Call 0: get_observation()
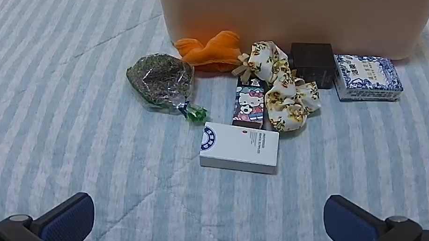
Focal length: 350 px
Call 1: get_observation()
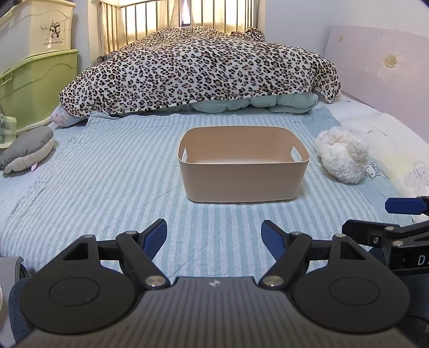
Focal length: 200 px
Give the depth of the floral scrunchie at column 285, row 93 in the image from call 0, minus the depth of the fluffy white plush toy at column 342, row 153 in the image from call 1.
-22 cm.
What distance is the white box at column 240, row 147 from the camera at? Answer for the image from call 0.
27 cm.
